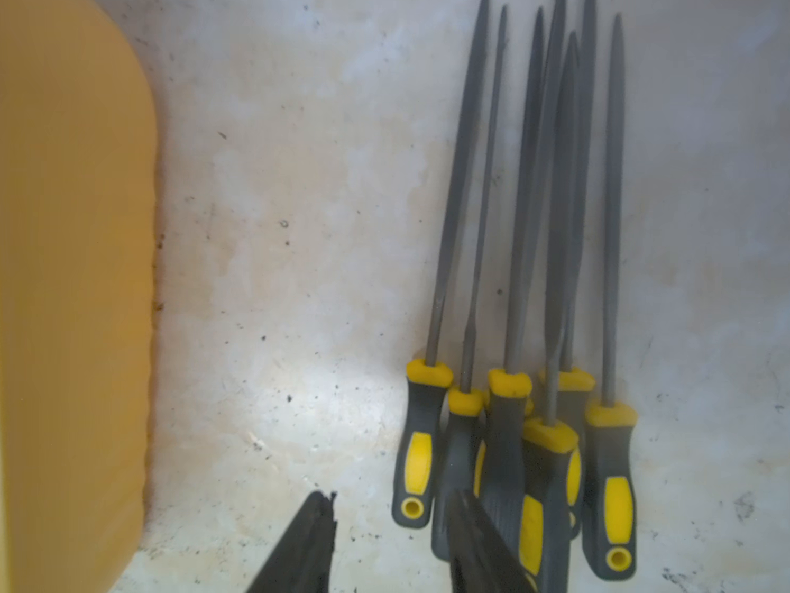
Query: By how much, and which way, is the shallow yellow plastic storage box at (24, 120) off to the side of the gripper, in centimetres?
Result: Probably 7.8 centimetres to the left.
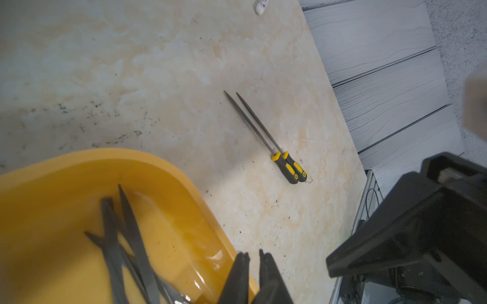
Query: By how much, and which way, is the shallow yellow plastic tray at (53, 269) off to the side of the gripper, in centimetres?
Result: Probably 12.4 centimetres to the left.
